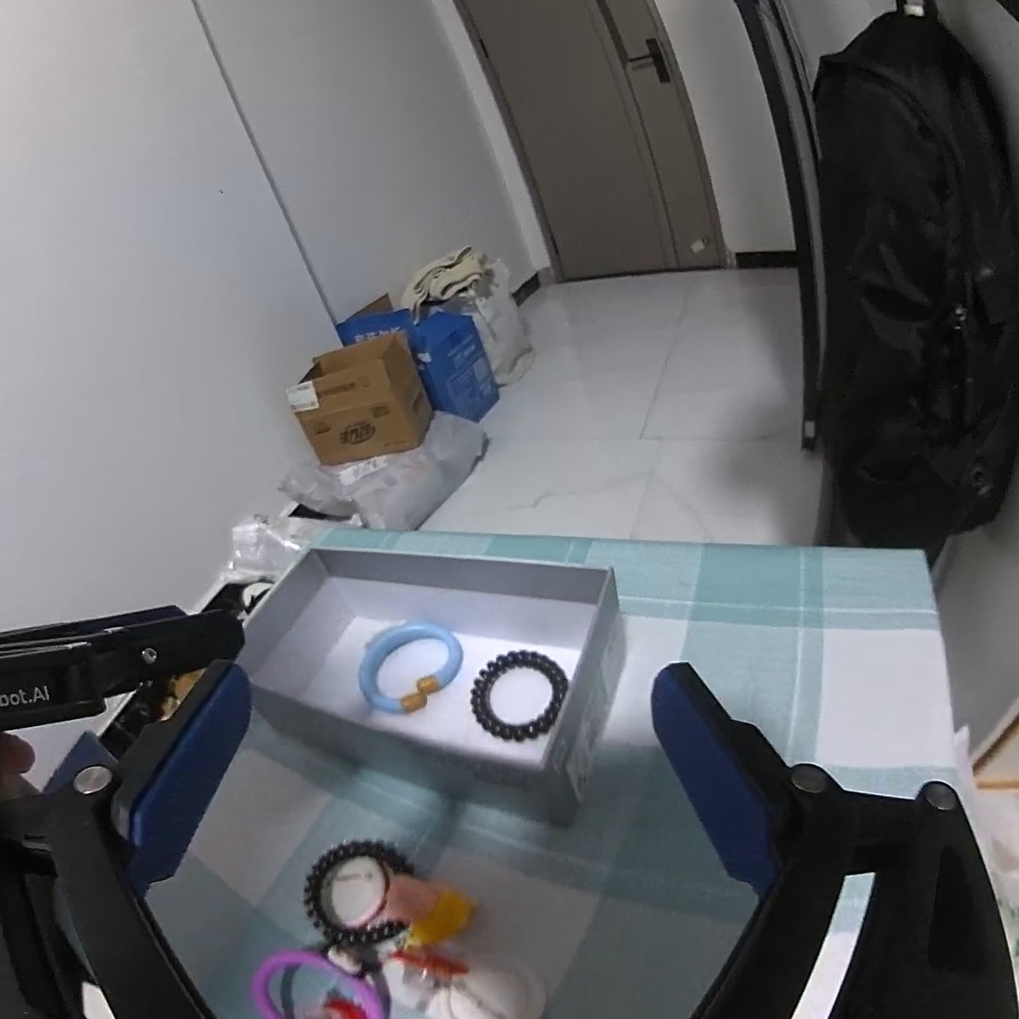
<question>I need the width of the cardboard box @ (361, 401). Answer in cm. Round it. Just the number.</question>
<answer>29</answer>
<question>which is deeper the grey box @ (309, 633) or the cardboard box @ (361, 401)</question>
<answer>cardboard box</answer>
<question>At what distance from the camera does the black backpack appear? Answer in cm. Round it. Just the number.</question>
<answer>27</answer>
